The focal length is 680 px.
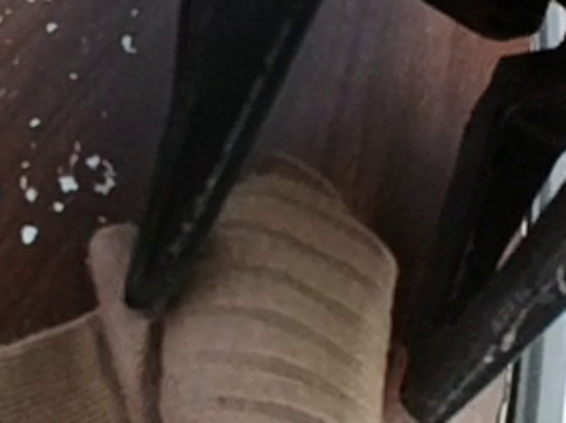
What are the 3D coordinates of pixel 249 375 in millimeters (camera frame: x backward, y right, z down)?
(-87, -4, 22)

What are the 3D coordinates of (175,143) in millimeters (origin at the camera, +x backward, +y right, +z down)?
(-83, -13, -8)

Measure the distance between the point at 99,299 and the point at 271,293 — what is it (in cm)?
3.7

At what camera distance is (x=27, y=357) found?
0.106 meters

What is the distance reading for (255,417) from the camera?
0.084 m

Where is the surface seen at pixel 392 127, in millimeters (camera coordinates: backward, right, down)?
(-172, 28, -22)

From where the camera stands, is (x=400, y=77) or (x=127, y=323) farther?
(x=400, y=77)

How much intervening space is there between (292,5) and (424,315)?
0.211ft

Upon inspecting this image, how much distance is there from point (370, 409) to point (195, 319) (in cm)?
2.8

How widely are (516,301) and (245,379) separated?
41 millimetres

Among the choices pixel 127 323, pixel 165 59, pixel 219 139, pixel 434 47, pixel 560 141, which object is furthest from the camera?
pixel 434 47

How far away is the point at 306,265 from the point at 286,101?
7.9 centimetres

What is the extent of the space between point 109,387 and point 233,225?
1.37 inches

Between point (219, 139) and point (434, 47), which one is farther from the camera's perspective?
point (434, 47)

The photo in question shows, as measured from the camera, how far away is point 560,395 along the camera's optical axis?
0.452 feet

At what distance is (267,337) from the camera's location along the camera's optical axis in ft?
0.296

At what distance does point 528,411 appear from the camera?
0.136 meters

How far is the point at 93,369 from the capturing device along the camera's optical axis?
0.107 metres

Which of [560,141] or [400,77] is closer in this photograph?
[560,141]

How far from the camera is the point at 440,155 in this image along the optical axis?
0.170 metres

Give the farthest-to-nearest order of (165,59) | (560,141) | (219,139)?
(165,59) > (560,141) > (219,139)

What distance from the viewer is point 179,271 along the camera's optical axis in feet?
0.293

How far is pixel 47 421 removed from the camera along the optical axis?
0.331ft
